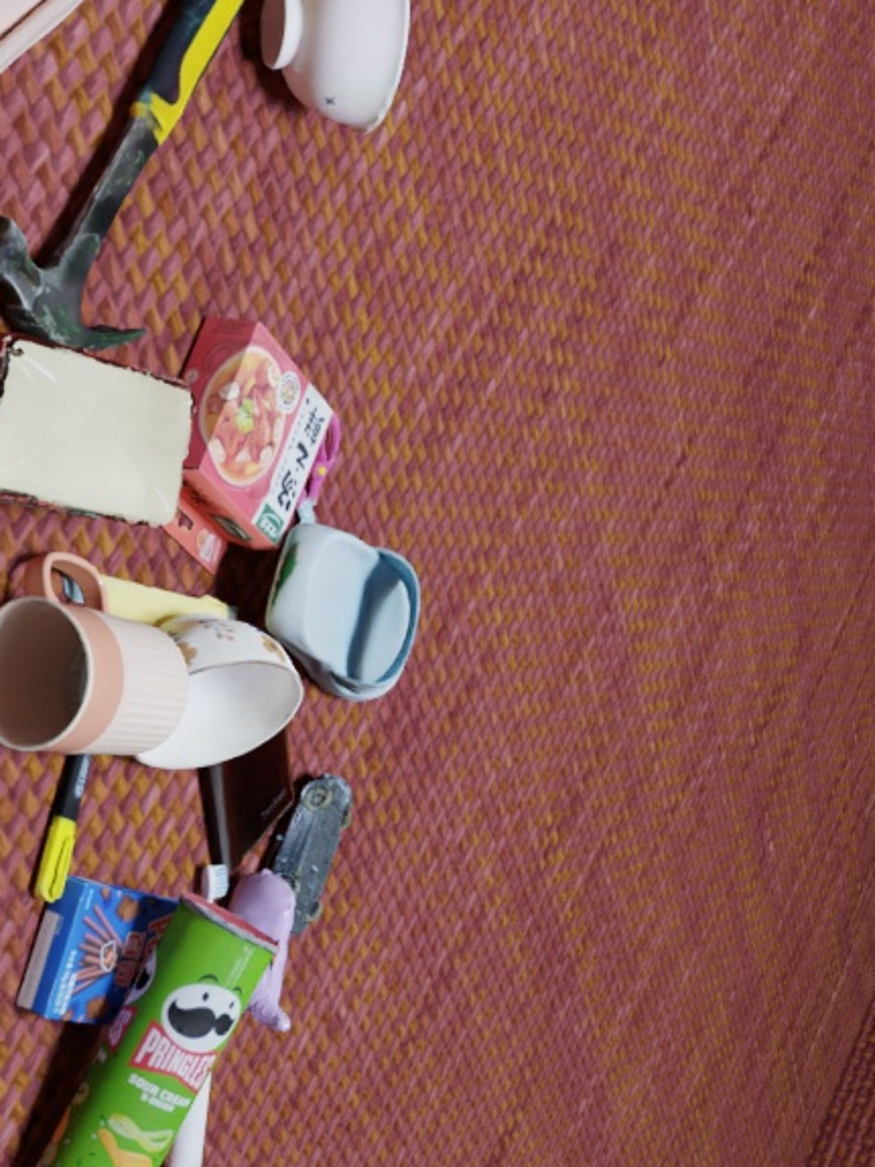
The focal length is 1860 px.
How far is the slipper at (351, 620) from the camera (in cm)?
127.0
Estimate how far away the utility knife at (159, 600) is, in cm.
114.3
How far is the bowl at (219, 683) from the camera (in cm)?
114.1
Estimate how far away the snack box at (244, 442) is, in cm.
115.9
